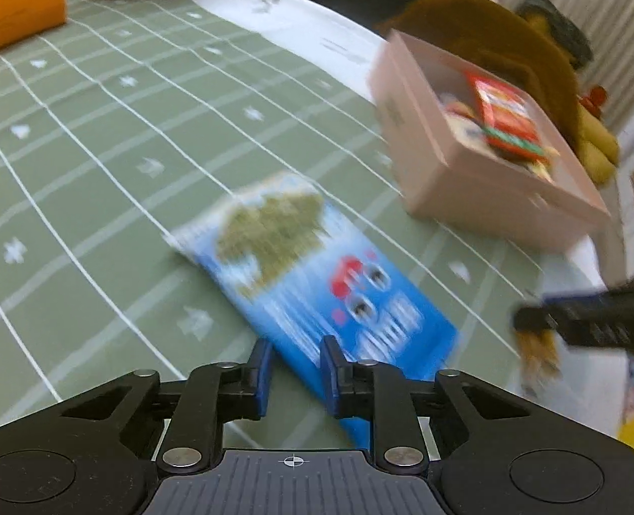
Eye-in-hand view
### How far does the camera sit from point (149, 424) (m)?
It's 0.078 m away.

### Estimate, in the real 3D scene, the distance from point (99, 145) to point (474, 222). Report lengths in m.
It comes to 0.275 m.

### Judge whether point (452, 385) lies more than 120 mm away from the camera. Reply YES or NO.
NO

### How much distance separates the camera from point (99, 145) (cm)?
21.2 cm from the camera.

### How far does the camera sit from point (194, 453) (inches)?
It's about 2.4 in away.

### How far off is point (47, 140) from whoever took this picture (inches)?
7.9 in or so.

